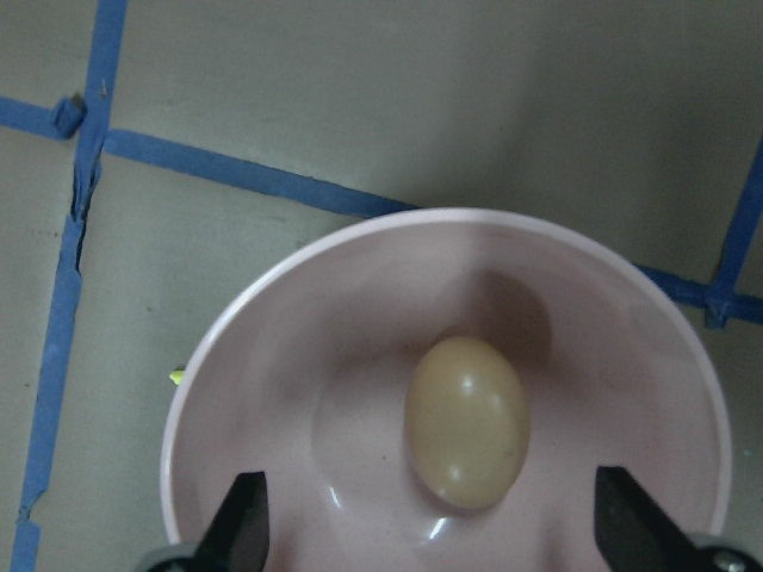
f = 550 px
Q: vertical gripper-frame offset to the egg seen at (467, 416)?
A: up: 0.5 inches
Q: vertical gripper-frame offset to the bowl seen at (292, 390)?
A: up: 0.7 inches
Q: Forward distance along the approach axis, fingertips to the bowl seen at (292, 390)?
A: about 1.6 inches
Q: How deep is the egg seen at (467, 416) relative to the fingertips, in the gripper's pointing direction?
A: about 0.8 inches
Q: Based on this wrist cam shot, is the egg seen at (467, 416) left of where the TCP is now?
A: no
